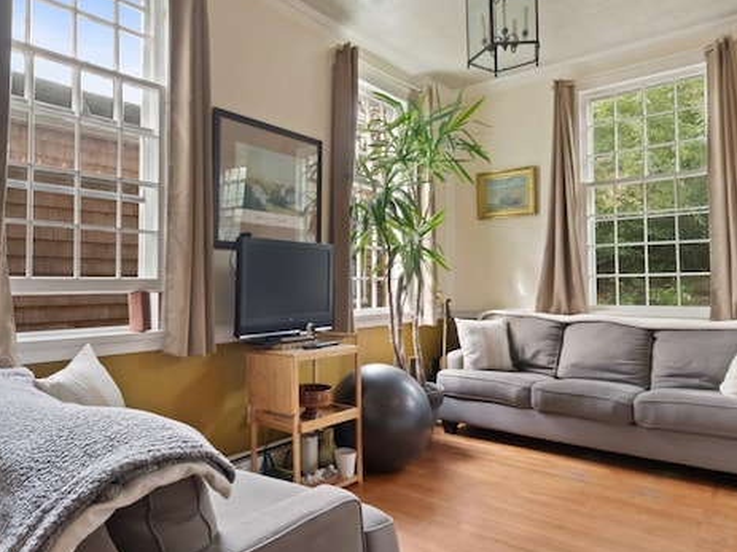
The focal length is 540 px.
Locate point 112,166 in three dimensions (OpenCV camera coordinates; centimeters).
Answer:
(-151, -65, 311)

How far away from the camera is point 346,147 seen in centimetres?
379

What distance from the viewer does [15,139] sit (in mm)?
2379

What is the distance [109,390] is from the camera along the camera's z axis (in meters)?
1.89

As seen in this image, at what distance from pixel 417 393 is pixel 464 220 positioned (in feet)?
7.88

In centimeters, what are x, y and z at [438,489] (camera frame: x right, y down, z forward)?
(38, 118, 301)

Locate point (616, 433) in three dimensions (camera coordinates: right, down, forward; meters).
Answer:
(1.51, 0.97, 3.46)

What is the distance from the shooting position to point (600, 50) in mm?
4558

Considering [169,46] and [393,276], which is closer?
[169,46]

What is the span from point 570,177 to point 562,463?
2286mm

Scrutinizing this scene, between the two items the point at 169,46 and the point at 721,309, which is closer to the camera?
the point at 169,46

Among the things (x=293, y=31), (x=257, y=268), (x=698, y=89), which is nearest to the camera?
(x=257, y=268)

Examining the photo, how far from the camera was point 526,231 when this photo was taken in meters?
4.92

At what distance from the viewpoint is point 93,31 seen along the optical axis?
2.57 m

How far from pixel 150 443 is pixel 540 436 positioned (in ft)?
10.9

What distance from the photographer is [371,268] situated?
14.8 ft

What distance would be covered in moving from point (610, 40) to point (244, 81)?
2.88 m

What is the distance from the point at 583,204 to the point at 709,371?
1.65 meters

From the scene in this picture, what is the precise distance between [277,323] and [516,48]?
68.1 inches

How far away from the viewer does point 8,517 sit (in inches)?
32.1

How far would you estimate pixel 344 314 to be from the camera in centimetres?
368

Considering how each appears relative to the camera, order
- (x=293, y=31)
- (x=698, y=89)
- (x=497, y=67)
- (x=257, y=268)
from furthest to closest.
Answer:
(x=698, y=89) → (x=293, y=31) → (x=257, y=268) → (x=497, y=67)

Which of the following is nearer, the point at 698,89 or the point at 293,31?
the point at 293,31
